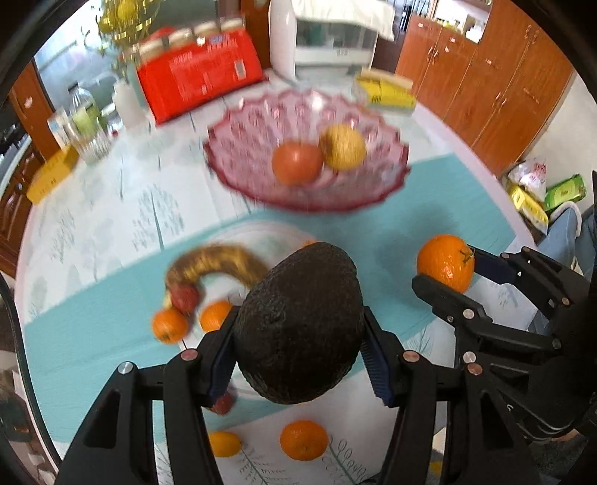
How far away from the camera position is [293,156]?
270mm

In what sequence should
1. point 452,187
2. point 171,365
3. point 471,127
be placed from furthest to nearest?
point 471,127, point 452,187, point 171,365

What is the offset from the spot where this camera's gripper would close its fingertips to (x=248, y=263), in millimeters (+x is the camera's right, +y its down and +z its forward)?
(-51, -24, 105)

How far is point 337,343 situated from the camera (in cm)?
8.4

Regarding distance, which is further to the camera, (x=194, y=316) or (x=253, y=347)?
(x=194, y=316)

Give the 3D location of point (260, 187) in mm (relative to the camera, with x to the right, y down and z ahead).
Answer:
(-46, -82, 276)

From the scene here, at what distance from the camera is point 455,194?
341mm

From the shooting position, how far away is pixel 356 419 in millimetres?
194

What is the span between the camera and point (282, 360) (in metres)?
0.079

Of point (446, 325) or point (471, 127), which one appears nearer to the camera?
point (446, 325)

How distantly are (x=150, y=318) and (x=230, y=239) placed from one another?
142 millimetres

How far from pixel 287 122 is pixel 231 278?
0.276 meters

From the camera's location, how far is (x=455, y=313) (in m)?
0.103

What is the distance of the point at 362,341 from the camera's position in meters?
0.097

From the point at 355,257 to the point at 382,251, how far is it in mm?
39

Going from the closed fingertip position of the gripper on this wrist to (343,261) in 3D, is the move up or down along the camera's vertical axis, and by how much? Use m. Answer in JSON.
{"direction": "up", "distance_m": 0.030}

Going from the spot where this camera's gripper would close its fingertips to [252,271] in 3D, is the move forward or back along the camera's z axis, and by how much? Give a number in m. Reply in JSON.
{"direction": "forward", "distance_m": 0.103}

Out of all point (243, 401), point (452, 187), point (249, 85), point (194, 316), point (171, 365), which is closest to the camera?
point (171, 365)

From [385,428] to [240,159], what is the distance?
39.1cm

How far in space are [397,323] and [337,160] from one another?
0.223 m

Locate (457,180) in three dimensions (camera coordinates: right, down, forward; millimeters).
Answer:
(319, -145, 359)

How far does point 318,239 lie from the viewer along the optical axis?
0.284 m

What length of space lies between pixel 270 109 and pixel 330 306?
1.203 ft

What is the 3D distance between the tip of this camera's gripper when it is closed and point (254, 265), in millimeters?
115

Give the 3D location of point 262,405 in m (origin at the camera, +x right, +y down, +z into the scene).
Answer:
(-0.036, 0.158, 0.198)

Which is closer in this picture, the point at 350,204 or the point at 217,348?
the point at 217,348

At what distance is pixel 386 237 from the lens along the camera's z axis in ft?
0.954
